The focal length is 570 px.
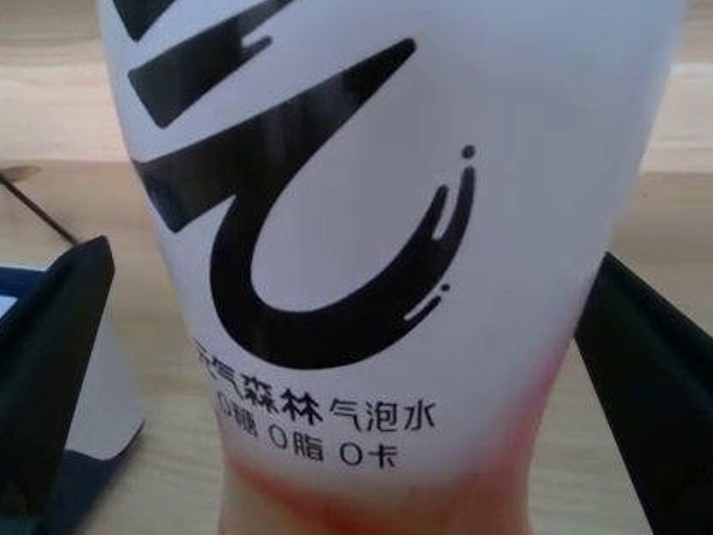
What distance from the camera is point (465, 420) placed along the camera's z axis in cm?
7.6

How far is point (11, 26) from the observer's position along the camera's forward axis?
440 millimetres

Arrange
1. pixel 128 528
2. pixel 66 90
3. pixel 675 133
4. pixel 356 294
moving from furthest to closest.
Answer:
pixel 66 90 → pixel 675 133 → pixel 128 528 → pixel 356 294

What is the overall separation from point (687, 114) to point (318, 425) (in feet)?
1.34

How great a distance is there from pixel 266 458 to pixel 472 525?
0.04 meters

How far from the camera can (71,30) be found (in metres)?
0.44

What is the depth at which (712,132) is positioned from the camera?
0.40m

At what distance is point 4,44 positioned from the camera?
44.7 cm

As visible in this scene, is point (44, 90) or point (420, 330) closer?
point (420, 330)

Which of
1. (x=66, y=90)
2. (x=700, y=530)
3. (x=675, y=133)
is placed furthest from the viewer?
(x=66, y=90)

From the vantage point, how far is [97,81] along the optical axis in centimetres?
45.6

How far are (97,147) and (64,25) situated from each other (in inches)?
4.01

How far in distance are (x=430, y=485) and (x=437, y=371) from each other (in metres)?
0.02

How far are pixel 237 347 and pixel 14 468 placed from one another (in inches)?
1.43

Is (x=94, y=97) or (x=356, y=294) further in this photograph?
(x=94, y=97)

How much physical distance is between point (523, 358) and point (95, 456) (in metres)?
0.15

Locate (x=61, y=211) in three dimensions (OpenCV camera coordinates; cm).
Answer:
(-21.7, -4.1, 39.6)

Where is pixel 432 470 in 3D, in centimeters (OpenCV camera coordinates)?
(1.0, 2.8, 7.8)

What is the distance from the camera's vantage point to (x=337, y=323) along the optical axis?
64 mm

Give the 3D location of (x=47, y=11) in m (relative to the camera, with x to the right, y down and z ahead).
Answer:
(-0.248, -0.207, 0.431)

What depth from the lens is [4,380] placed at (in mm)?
77

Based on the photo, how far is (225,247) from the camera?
0.206 ft
